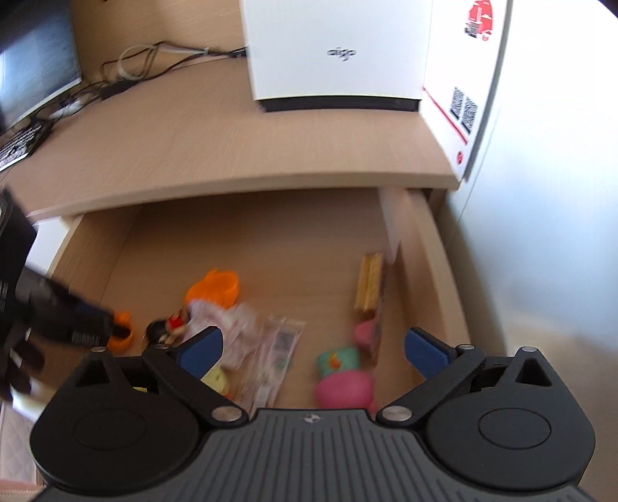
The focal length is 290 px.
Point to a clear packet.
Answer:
[278, 351]

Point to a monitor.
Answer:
(35, 58)

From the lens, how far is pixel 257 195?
383 mm

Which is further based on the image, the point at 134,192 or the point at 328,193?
the point at 328,193

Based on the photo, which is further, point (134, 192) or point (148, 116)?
point (148, 116)

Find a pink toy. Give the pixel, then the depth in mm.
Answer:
(344, 390), 197 mm

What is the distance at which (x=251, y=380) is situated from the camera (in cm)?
22.5

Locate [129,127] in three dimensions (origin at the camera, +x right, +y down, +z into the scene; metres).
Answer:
(-0.280, -0.203, 0.332)

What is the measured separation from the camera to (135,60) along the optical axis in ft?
1.682

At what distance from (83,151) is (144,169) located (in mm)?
216

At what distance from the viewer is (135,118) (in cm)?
35.6

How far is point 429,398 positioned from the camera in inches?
2.36

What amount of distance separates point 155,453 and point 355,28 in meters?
0.320

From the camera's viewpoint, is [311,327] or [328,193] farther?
[328,193]

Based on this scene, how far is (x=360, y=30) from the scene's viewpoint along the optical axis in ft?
0.685

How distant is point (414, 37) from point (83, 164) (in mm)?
437

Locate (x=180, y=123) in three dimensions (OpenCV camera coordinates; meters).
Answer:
(-0.170, -0.175, 0.305)

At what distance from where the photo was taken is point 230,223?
0.357 meters

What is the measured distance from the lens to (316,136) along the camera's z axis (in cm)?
24.8

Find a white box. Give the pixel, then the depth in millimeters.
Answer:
[336,54], 231 millimeters

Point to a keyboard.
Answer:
[19, 147]

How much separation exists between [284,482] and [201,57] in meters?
0.802
